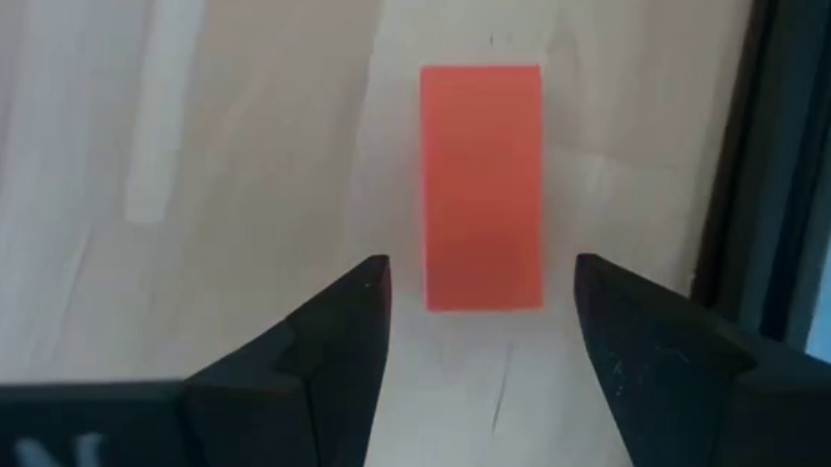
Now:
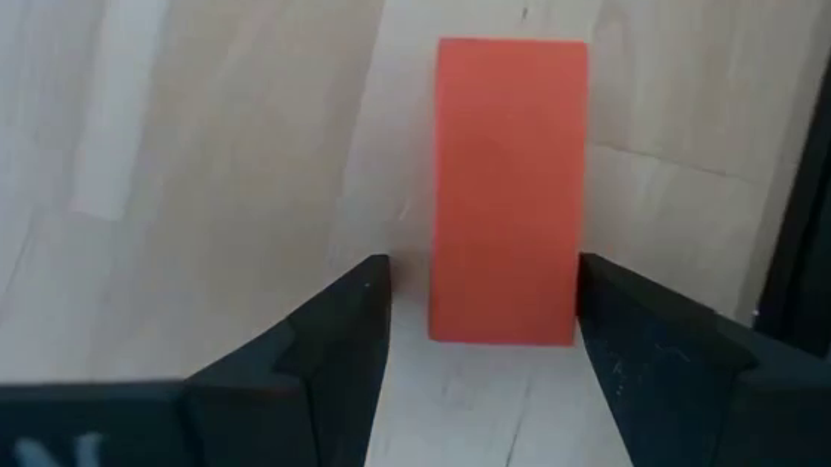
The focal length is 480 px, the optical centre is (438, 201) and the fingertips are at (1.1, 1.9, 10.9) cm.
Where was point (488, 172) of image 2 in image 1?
[465, 174]
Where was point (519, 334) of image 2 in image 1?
[498, 300]
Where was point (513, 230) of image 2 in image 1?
[487, 219]
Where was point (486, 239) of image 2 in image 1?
[466, 228]
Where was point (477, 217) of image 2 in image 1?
[458, 211]
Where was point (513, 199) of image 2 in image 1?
[486, 194]
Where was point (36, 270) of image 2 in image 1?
[94, 274]
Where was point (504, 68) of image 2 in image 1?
[475, 88]
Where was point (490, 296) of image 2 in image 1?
[472, 272]
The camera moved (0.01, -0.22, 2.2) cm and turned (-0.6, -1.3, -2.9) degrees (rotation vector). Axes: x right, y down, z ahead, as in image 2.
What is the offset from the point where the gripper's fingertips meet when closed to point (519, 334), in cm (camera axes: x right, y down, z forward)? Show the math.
In image 1: (498, 300)
Lens distortion: small
Corrected for the turn = (498, 300) rotated by (0.6, 1.3, 2.9) degrees = (504, 298)
Shift in y = 298 − 334 = -36 px
Pixels from centre = 298 − 201 = 97 px
Depth = (focal length × move down − pixels from centre × move ahead) ÷ shift = (480 × (-0.22) − 97 × 2.2) ÷ (-36) = (-105.6 − 213.4) ÷ (-36) = -319 ÷ (-36) = 8.9 cm
Right of the camera = (x − centre x) × depth ÷ focal length = (519 − 438) × 8.9 ÷ 480 = 1.5 cm
Down from the camera = (y − centre y) × depth ÷ focal length = (334 − 201) × 8.9 ÷ 480 = 2.5 cm
Offset = (right, down, depth) − fingertips = (1.5, 2.5, 8.9) − (1.1, 1.9, 10.9) = (0.4, 0.6, -2.0) cm
Between the fingers? yes
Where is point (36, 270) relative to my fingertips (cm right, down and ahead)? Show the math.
In image 1: (94, 274)
Lens distortion: small
Corrected for the turn = (94, 274) rotated by (0.6, 1.3, 2.9) degrees = (108, 251)
Shift in x = 108 − 36 = 72 px
Pixels from centre = 108 − 438 = -330 px
Depth = (focal length × move right − pixels from centre × move ahead) ÷ shift = (480 × 0.01 − (-330) × 2.2) ÷ 72 = (4.8 − (-726)) ÷ 72 = 730.8 ÷ 72 = 10.1 cm
Right of the camera ≈ -8.6 cm
Down from the camera ≈ 1.5 cm
Offset = (right, down, depth) − fingertips = (-8.6, 1.5, 10.1) − (1.1, 1.9, 10.9) = (-9.7, -0.4, -0.8) cm
Between the fingers? no
